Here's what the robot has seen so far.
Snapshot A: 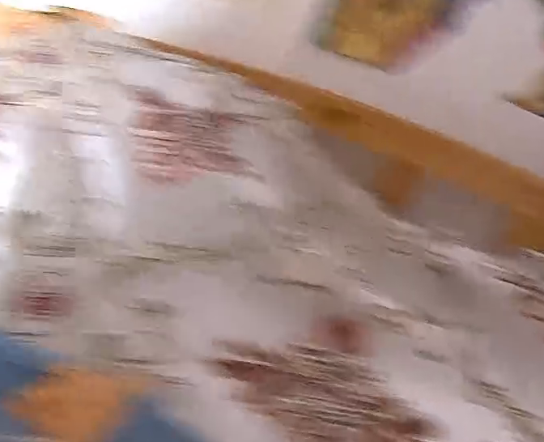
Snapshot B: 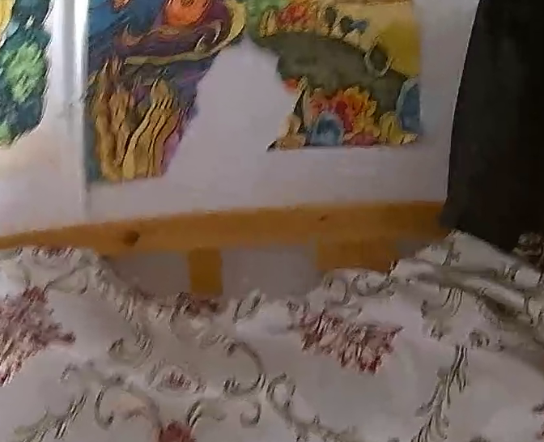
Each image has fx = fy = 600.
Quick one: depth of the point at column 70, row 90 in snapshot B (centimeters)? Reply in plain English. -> The picture puts the point at column 70, row 90 in snapshot B at a depth of 94.2 cm.
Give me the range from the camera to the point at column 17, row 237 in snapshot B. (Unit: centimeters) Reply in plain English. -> Relative to the camera, the point at column 17, row 237 in snapshot B sits at a depth of 92.5 cm.
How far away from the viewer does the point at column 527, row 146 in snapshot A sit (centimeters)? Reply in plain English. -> Measured from the camera, the point at column 527, row 146 in snapshot A is 80.2 cm away.
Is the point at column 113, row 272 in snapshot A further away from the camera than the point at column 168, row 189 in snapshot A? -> nope
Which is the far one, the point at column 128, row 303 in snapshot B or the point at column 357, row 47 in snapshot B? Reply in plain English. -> Between the point at column 128, row 303 in snapshot B and the point at column 357, row 47 in snapshot B, the greater distance from the camera belongs to the point at column 357, row 47 in snapshot B.
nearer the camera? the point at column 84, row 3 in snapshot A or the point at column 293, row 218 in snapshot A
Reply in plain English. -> From the camera's viewpoint, the closer of the point at column 84, row 3 in snapshot A and the point at column 293, row 218 in snapshot A is the point at column 293, row 218 in snapshot A.
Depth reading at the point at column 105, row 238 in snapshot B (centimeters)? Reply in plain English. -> The distance from the camera to the point at column 105, row 238 in snapshot B is 88.8 cm.
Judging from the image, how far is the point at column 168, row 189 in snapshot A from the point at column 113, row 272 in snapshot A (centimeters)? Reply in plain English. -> The real-world distance between the point at column 168, row 189 in snapshot A and the point at column 113, row 272 in snapshot A is approximately 10.5 cm.
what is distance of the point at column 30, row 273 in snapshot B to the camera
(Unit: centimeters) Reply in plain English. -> Seen from the camera, the point at column 30, row 273 in snapshot B lies at a depth of 76.5 cm.
